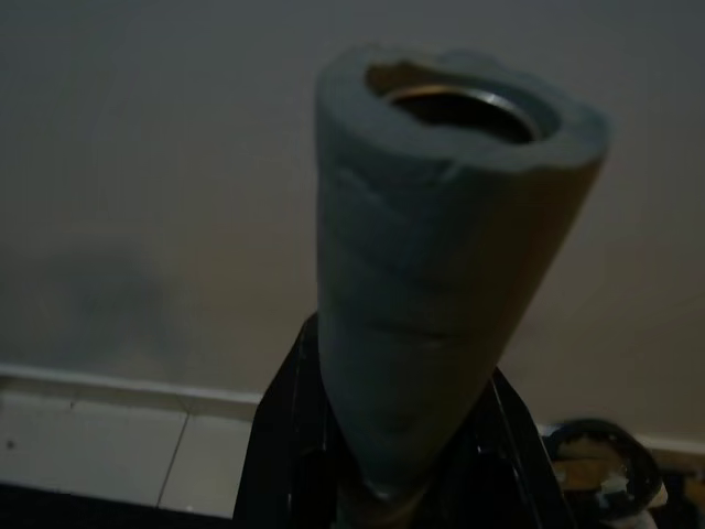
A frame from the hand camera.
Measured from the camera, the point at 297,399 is 67 millimetres away.
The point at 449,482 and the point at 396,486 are 9 millimetres apart.
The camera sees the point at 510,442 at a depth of 65 millimetres.
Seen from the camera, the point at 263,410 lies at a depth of 67 millimetres.
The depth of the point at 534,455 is 64 millimetres.
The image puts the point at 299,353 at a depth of 75 millimetres.
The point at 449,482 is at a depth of 70 millimetres.
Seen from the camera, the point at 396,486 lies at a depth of 73 millimetres.
